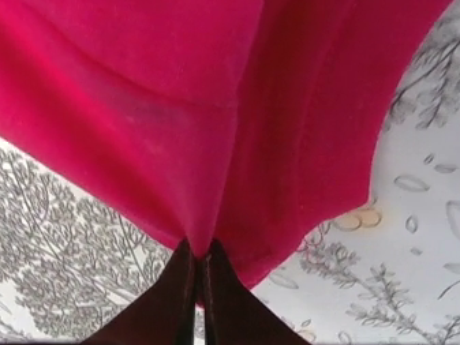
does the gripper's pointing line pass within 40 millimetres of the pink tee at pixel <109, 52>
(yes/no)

no

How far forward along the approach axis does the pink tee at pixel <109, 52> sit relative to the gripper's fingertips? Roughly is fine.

20 millimetres

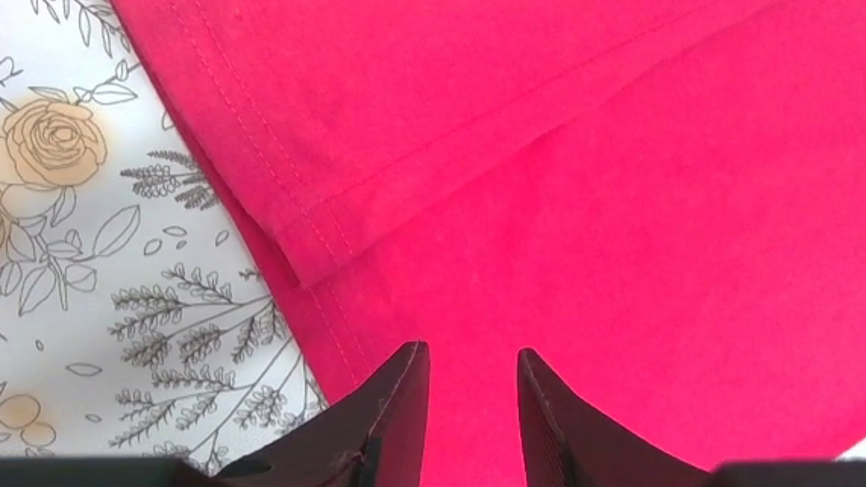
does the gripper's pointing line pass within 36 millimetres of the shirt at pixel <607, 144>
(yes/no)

no

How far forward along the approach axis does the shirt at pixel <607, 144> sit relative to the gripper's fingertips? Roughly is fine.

102 millimetres

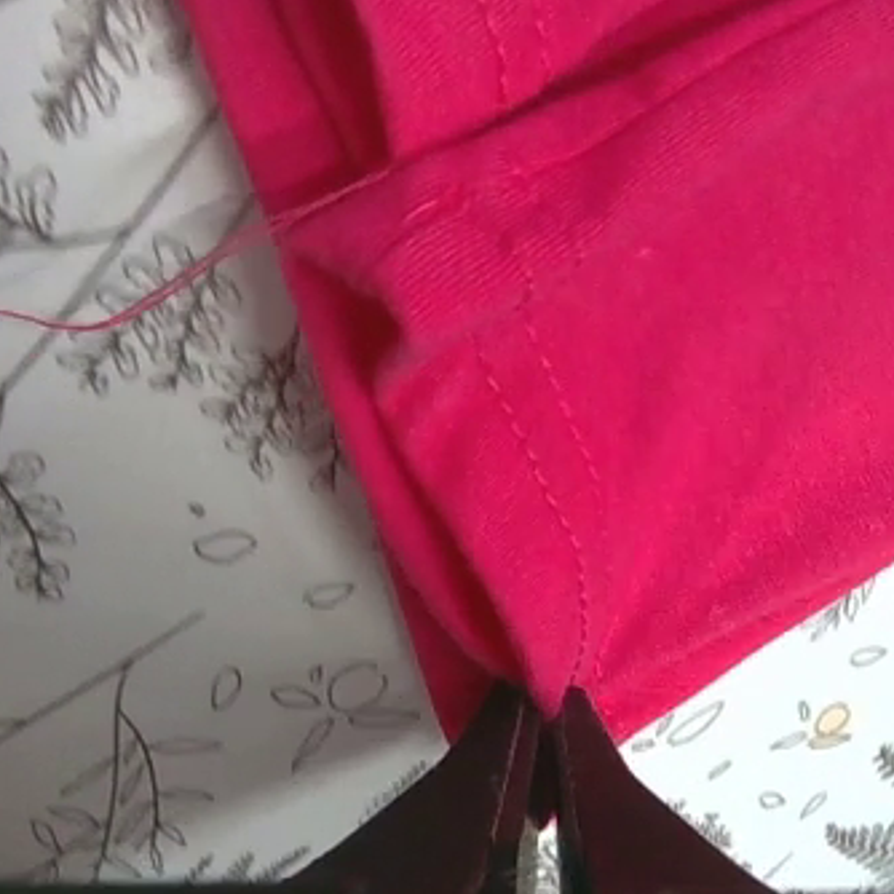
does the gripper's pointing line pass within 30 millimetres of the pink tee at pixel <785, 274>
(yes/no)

no

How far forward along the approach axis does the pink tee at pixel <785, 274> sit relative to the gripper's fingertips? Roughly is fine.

37 millimetres

